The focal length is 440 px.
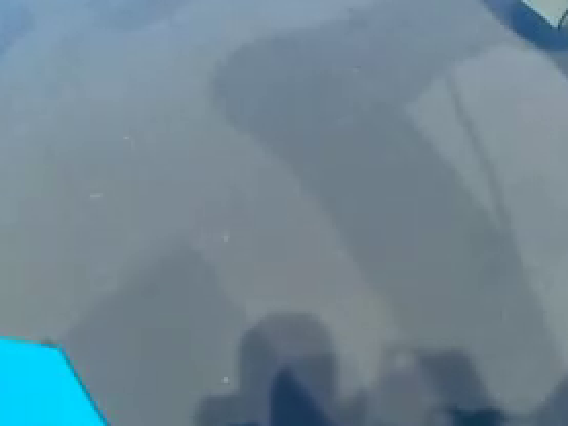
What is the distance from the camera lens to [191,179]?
36.8cm

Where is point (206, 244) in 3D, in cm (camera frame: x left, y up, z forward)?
(6.2, -2.4, 34.4)

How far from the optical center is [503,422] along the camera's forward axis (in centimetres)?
27.8

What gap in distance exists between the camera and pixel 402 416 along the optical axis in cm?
28.6

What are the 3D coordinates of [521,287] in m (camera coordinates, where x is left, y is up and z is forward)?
(-0.198, -0.055, 0.319)

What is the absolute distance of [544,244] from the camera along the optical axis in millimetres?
332

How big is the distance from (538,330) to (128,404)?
0.340 metres

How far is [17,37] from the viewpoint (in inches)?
18.68

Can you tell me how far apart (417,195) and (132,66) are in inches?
12.40

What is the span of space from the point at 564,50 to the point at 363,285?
1.290 feet

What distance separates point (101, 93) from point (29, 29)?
0.211 meters

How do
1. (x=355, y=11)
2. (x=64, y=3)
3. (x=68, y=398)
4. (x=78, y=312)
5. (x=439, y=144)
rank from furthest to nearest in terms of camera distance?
1. (x=64, y=3)
2. (x=355, y=11)
3. (x=439, y=144)
4. (x=78, y=312)
5. (x=68, y=398)

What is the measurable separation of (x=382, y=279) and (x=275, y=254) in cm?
8.5

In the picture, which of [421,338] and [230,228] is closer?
[421,338]

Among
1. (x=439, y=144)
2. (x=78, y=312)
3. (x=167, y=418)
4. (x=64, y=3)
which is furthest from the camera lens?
(x=64, y=3)

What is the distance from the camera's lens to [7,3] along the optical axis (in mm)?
516

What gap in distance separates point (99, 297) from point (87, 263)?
0.112ft

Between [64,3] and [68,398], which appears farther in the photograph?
[64,3]

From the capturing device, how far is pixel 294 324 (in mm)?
317

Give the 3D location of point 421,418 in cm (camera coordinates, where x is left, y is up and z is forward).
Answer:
(-10.3, -15.1, 28.5)

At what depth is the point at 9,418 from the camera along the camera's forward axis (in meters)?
0.191

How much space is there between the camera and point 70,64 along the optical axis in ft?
1.437
